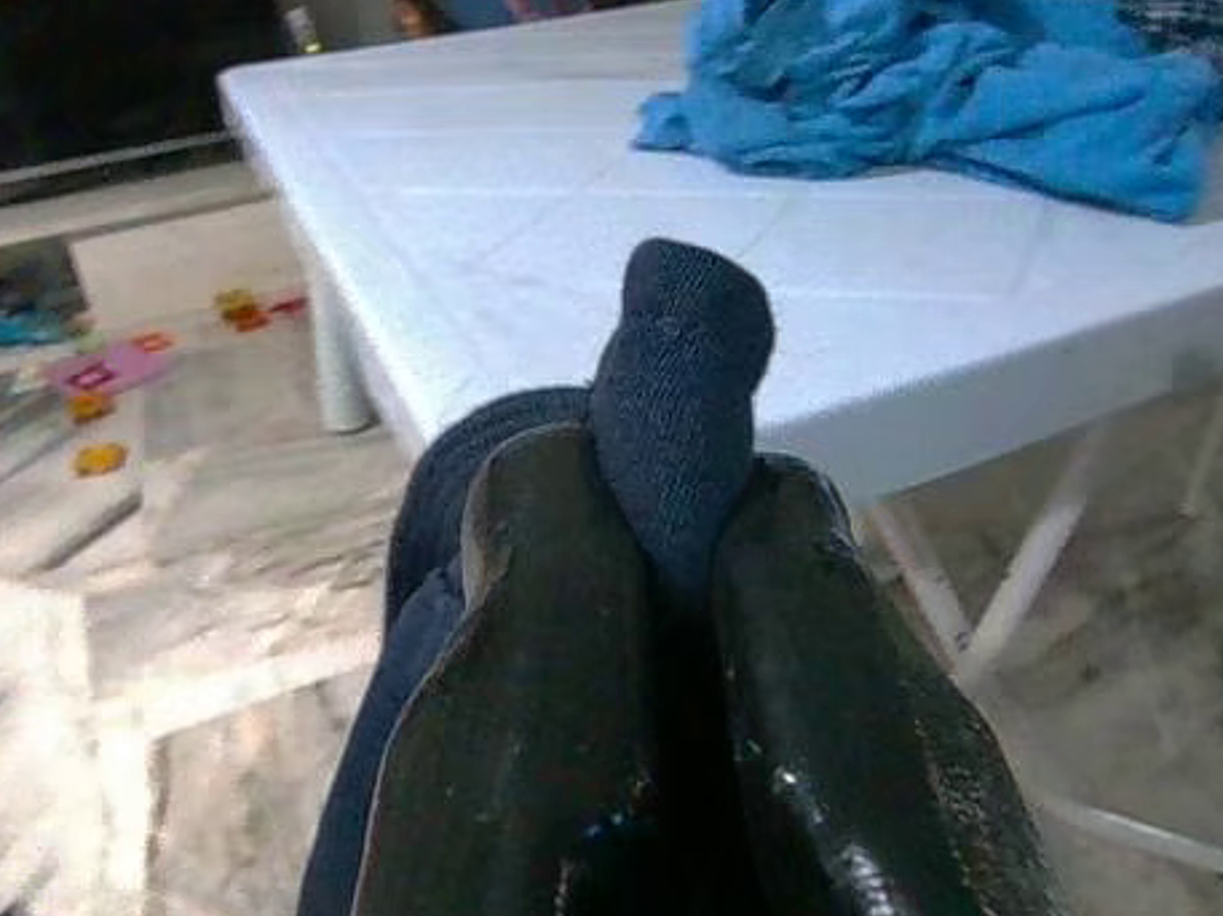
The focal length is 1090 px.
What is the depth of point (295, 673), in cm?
125.9
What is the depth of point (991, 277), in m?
0.411
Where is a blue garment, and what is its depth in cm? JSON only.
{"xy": [855, 44], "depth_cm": 53.2}
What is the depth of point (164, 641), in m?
1.315
